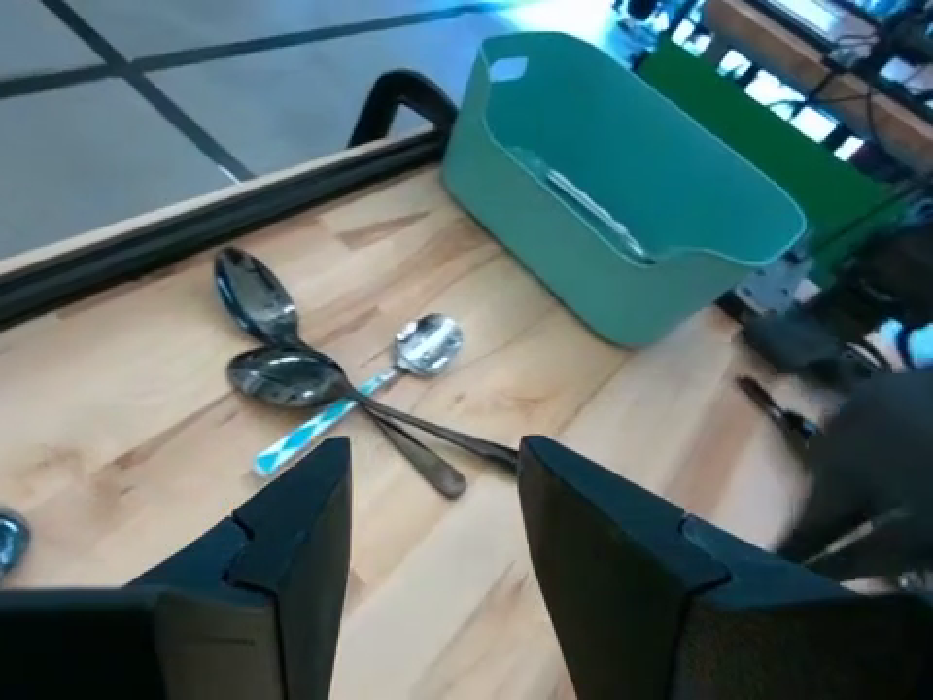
A card covers exactly one half of the image, left or right. Which half must it be if the part of the teal tub at <617, 197> is hidden?
Answer:
Right
Because of the teal tub at <617, 197>, which side of the frame is the risky lane, left or right?
Answer:
Right
